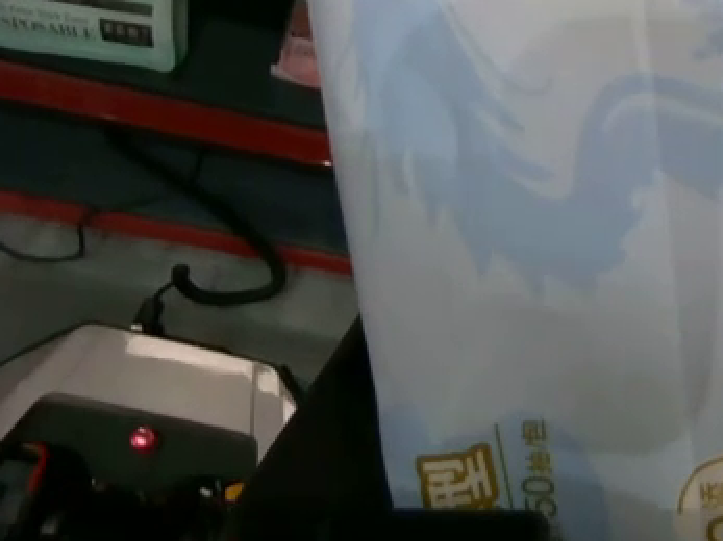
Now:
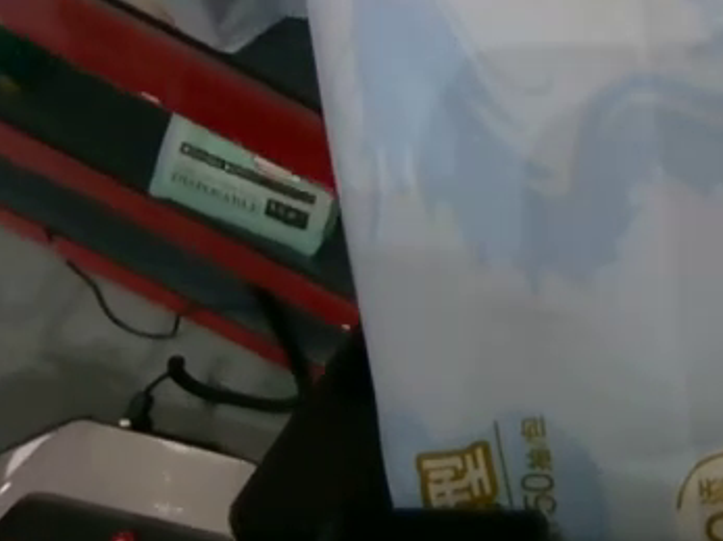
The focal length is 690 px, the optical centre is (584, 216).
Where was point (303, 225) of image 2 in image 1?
[154, 43]
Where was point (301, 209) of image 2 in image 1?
[146, 25]
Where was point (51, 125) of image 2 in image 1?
out of view
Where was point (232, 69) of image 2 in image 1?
out of view
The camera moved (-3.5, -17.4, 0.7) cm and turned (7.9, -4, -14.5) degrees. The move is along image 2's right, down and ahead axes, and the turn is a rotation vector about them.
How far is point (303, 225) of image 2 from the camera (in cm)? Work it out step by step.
Same point in image 1: (154, 43)
Lens distortion: small
Without the rotation = (154, 43) rotated by (-7.9, 4, 14.5) degrees = (271, 57)
Shift in y = 57 - 225 = -168 px
Pixels from centre = 57 - 216 = -159 px
Depth = (focal length × move down - pixels from centre × move ahead) / shift = (690 × (-17.4) - (-159) × 0.7) / (-168) = (-12006 - (-111.3)) / (-168) = -11894.7 / (-168) = 70.8 cm
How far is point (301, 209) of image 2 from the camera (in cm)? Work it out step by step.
Same point in image 1: (146, 25)
Lens distortion: small
Without the rotation = (146, 25) rotated by (-7.9, 4, 14.5) degrees = (270, 39)
Shift in y = 39 - 209 = -170 px
Pixels from centre = 39 - 216 = -177 px
Depth = (focal length × move down - pixels from centre × move ahead) / shift = (690 × (-17.4) - (-177) × 0.7) / (-170) = (-12006 - (-123.9)) / (-170) = -11882.1 / (-170) = 69.9 cm
